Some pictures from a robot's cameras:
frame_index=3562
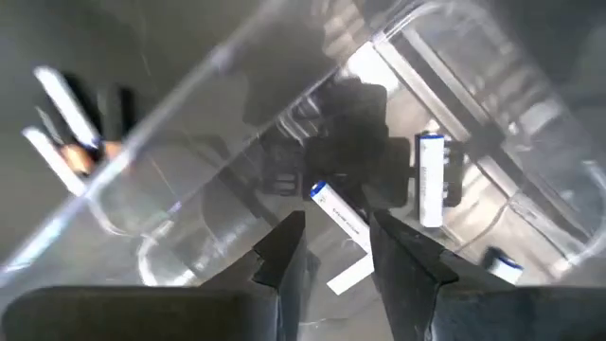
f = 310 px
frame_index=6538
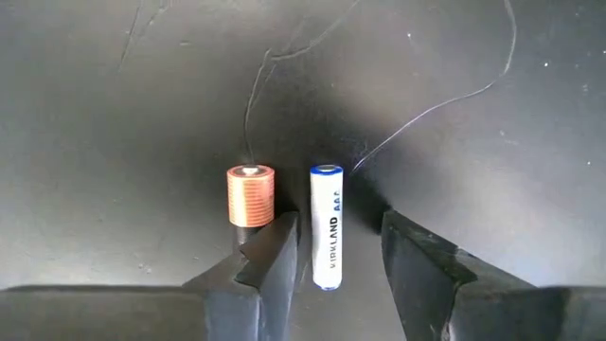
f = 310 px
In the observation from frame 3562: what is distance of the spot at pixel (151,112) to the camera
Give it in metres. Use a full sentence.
The spot at pixel (151,112) sits 0.162 meters from the camera.
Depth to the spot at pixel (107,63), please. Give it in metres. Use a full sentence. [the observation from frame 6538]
From the lens, the spot at pixel (107,63) is about 0.079 meters away.
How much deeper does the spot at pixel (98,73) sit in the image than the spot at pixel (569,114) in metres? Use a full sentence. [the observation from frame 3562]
The spot at pixel (98,73) sits deeper in the scene than the spot at pixel (569,114), by 0.028 meters.
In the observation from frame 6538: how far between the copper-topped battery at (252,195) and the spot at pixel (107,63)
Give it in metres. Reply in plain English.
Straight-line distance, the copper-topped battery at (252,195) to the spot at pixel (107,63): 0.051 meters.
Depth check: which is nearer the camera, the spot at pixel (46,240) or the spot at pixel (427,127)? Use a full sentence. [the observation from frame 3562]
Looking at the spot at pixel (46,240) and the spot at pixel (427,127), the camera sits closer to the spot at pixel (427,127).
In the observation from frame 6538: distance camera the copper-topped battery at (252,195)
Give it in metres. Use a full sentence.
From where the picture was taken, the copper-topped battery at (252,195) is about 0.087 meters away.
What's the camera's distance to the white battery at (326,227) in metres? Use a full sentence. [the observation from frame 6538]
The white battery at (326,227) is at a depth of 0.094 meters.
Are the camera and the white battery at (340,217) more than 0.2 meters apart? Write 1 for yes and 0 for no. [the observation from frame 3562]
0
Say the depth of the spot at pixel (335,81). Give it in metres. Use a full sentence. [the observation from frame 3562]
The range from the camera to the spot at pixel (335,81) is 0.145 meters.
